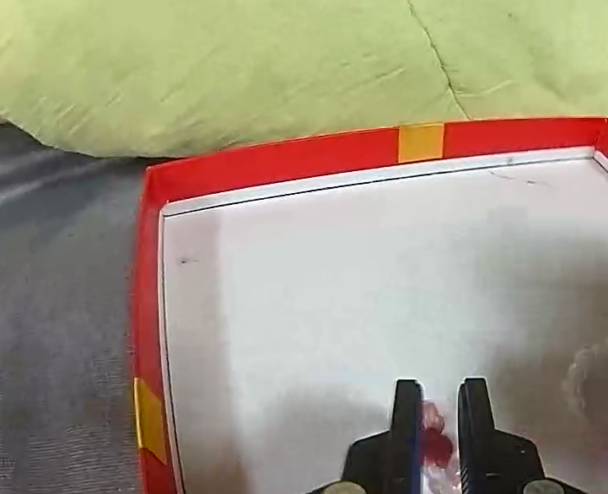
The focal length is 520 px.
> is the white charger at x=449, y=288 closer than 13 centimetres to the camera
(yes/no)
Not in frame
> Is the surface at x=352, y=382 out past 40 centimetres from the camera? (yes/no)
No
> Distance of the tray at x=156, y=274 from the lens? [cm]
21.7 centimetres
